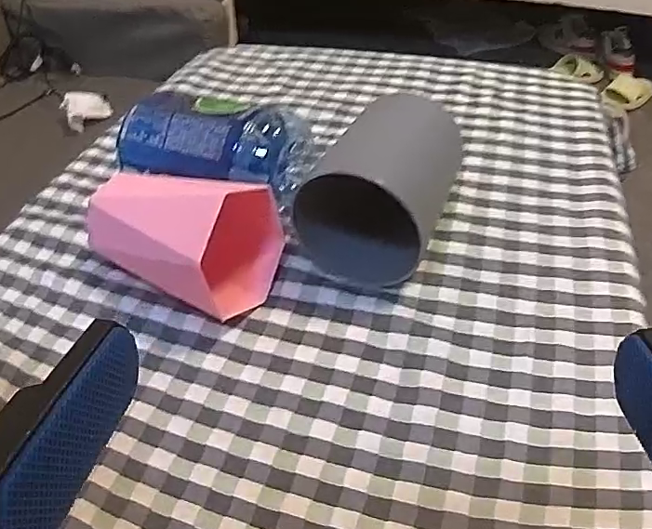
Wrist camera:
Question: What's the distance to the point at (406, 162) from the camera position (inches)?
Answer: Roughly 10.7in from the viewpoint.

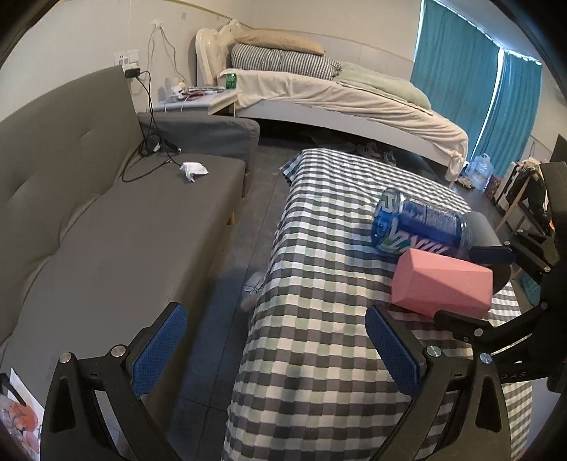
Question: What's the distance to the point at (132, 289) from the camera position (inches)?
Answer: Roughly 14.9in from the viewpoint.

